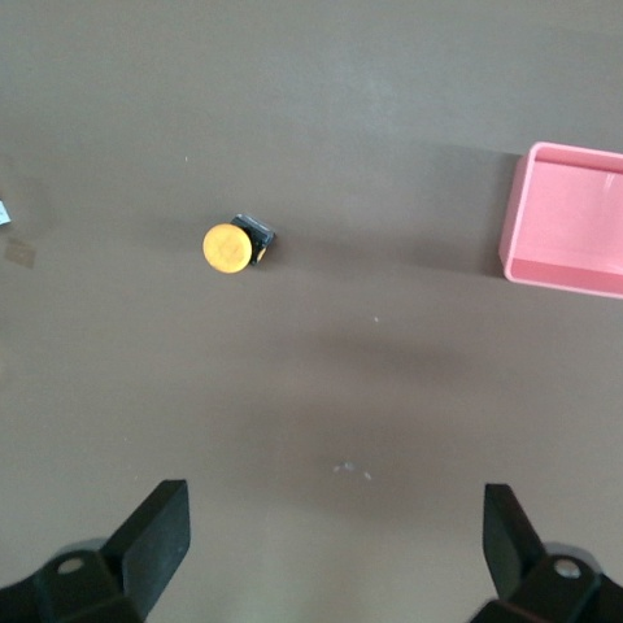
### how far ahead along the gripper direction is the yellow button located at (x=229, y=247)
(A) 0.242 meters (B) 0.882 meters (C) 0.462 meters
(A)

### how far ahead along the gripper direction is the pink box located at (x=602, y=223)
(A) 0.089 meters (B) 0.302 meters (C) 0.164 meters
(B)

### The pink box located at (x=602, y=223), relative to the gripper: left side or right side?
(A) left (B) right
(B)

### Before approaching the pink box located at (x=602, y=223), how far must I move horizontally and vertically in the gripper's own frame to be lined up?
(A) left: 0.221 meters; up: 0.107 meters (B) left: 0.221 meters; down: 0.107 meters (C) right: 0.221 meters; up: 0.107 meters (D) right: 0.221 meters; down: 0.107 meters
(C)

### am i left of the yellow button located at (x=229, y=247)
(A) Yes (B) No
(B)

